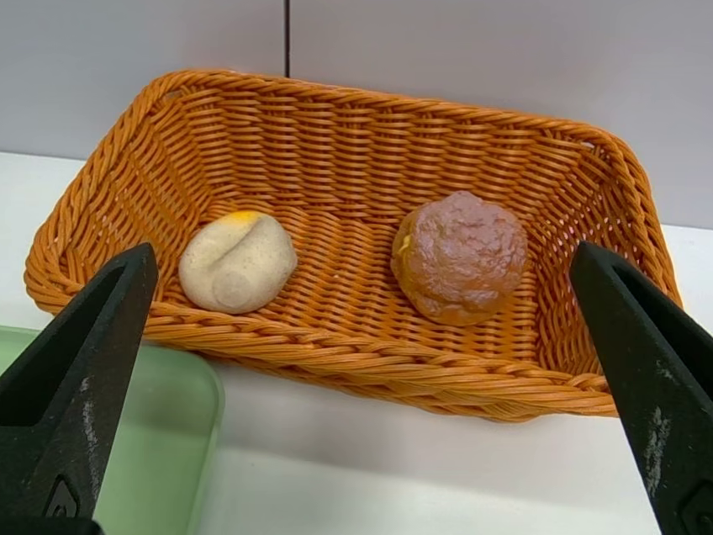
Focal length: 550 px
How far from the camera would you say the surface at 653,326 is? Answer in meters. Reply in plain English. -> The surface at 653,326 appears at a camera distance of 0.098 m.
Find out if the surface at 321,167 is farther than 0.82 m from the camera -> nope
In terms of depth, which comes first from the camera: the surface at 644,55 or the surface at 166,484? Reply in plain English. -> Of the surface at 644,55 and the surface at 166,484, the shallower in depth is the surface at 166,484.
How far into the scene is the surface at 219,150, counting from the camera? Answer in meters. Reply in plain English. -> The surface at 219,150 has a depth from the camera of 0.363 m.
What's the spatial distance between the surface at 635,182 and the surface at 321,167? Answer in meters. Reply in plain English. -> The 3D distance between the surface at 635,182 and the surface at 321,167 comes to 0.184 m.
